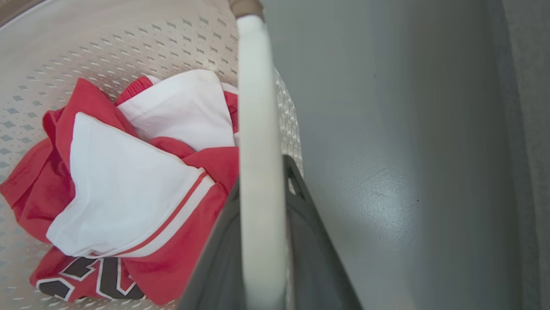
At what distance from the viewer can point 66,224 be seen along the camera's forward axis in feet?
0.614

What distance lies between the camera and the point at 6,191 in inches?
7.41

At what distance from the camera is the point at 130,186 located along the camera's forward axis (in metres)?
0.185

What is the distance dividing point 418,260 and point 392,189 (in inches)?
2.33

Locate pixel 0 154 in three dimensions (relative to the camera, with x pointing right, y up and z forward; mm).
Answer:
(-228, 0, 188)

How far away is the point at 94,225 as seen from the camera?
0.613 ft

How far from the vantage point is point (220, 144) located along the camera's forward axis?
0.199 m

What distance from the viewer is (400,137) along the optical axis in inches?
8.36

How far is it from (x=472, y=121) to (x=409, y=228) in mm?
97

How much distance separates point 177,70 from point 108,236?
0.141 meters

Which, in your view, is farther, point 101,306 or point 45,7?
point 101,306

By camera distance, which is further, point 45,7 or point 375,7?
point 375,7

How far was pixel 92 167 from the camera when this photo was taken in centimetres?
18.4

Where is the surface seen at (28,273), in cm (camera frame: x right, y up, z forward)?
(-20.4, -9.9, 19.4)

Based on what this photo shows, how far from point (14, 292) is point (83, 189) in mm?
101

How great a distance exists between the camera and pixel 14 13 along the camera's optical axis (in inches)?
5.15

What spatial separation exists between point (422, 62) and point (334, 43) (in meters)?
0.074

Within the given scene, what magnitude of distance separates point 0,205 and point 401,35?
1.203 feet

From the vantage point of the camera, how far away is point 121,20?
0.150 meters

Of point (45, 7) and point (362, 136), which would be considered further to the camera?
point (362, 136)

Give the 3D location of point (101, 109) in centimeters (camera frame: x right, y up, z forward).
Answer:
(-13.8, 3.6, 18.9)
